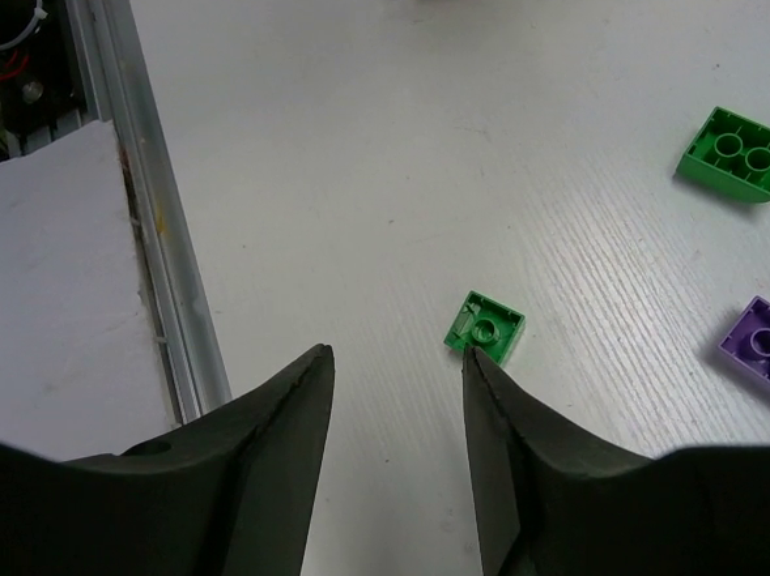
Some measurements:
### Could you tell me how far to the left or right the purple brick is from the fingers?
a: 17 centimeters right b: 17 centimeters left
a

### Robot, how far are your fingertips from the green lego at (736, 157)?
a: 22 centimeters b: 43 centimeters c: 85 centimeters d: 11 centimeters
a

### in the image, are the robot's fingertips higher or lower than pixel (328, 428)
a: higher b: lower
a

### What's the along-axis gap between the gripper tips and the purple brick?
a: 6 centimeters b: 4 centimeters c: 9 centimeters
a

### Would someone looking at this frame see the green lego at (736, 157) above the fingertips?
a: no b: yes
b

